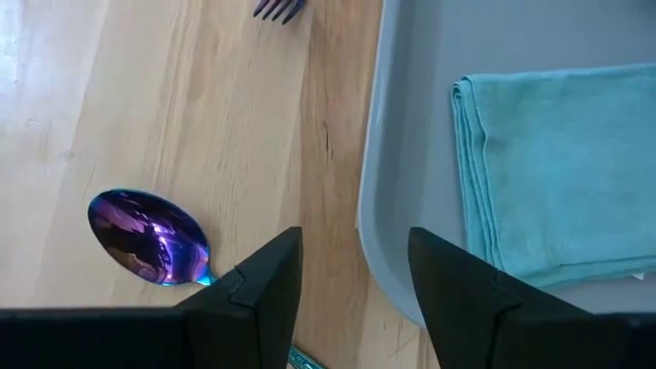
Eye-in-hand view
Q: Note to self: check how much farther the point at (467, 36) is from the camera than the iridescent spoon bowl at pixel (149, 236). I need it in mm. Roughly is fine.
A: approx. 38 millimetres
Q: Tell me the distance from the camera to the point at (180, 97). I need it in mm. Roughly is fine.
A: approx. 205 millimetres
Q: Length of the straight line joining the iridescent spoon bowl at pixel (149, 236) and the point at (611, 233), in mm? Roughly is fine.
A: approx. 250 millimetres
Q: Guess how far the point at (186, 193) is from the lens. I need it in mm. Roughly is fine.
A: approx. 196 millimetres
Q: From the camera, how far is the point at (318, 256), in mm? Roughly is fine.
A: approx. 190 millimetres
